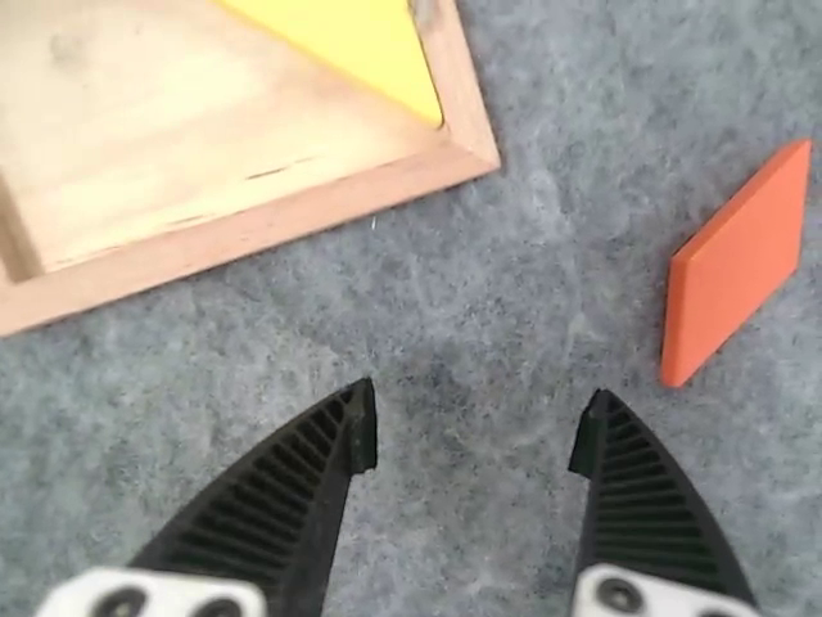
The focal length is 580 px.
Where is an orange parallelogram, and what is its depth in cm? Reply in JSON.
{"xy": [735, 265], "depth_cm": 15.7}
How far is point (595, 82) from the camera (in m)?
0.152
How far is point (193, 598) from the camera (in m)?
0.071
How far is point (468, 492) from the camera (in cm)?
15.9
